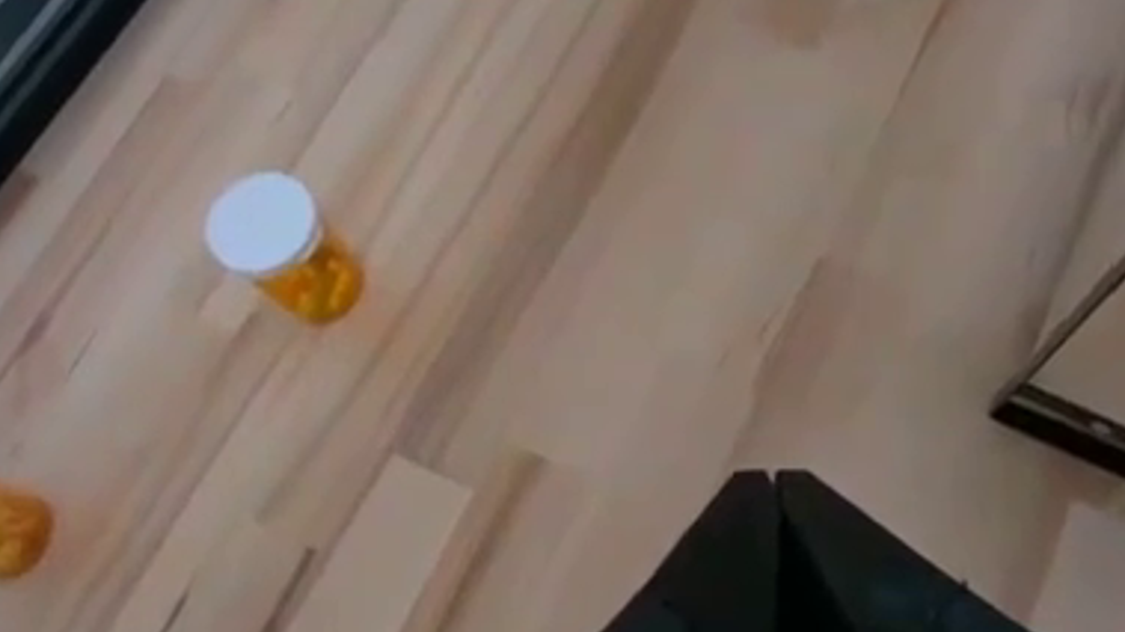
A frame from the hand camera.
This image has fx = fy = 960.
If this image were projected onto a see-through screen, is the bottle at column 274, row 241 on the right or left for viewers behind the screen?
right
Which side of centre would the bottle at column 274, row 241 appear on in a copy of this photo wrongly mirrored left-to-right twice, right or left?
left
